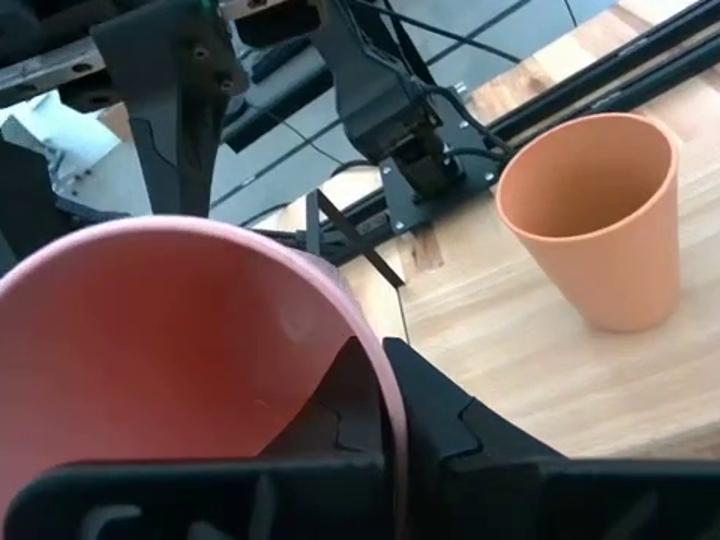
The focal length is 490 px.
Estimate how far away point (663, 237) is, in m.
0.24
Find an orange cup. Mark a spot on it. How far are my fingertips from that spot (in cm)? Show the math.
Where the fingertips would meet: pixel (388, 357), depth ≈ 10.9 cm
Orange cup: pixel (588, 180), depth ≈ 28.7 cm
Ahead = object depth − fingertip depth = 28.7 − 10.9 = 17.8 cm
Right of the fingertips ≈ 13.6 cm
Down from the fingertips ≈ -7.4 cm
Total distance = √(ahead² + right² + down²) = √(17.8² + 13.6² + (-7.4)²) = 23.6 cm
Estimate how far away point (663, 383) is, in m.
0.29
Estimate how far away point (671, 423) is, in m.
0.27
